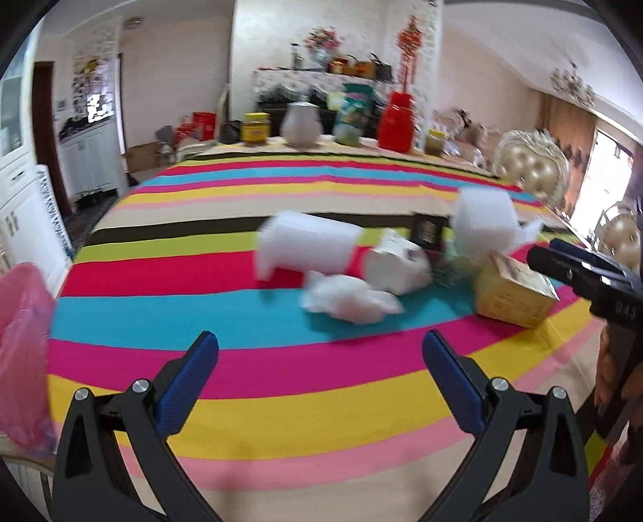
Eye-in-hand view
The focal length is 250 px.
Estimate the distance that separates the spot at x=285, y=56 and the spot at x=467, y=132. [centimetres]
290.3 cm
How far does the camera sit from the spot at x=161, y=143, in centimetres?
288.1 cm
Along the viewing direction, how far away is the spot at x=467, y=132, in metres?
3.018 m
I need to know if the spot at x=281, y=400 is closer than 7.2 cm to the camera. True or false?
false
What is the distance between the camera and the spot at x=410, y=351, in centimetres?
18.7 cm
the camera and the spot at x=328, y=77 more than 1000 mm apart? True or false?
true
